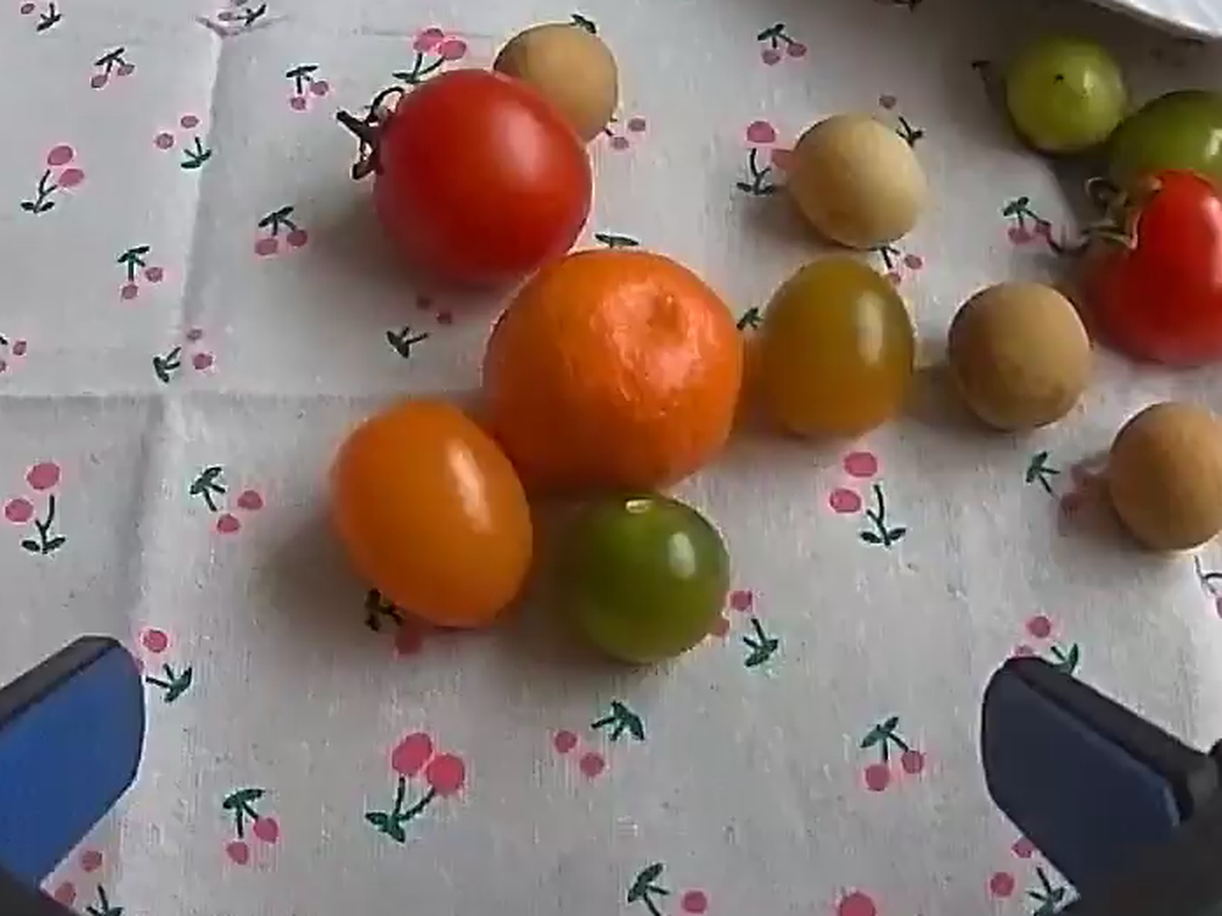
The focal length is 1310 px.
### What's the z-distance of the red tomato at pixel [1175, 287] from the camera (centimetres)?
22.9 cm

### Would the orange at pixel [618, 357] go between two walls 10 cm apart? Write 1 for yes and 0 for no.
1

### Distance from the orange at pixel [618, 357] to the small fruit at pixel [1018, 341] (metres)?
0.073 m

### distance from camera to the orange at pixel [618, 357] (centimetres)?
20.5 cm

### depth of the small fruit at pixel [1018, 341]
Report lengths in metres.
0.221 m

